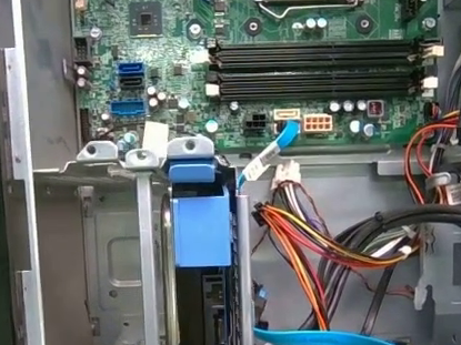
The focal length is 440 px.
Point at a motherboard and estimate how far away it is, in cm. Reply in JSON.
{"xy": [222, 53], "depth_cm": 29.9}
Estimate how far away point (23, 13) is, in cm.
22.6
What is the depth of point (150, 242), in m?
0.174
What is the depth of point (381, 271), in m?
0.330
